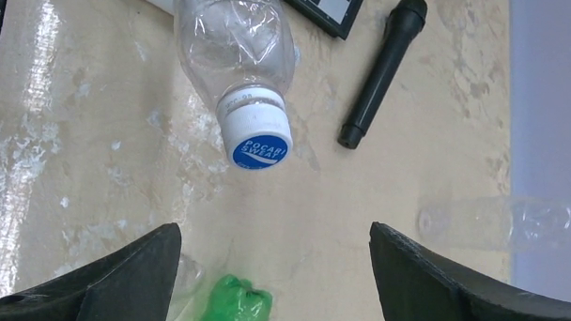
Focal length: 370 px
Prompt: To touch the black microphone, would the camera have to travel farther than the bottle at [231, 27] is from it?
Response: yes

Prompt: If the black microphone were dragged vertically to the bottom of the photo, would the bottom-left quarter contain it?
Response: no

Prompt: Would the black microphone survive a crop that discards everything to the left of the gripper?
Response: yes

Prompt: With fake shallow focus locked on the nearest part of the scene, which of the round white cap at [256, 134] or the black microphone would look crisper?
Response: the round white cap

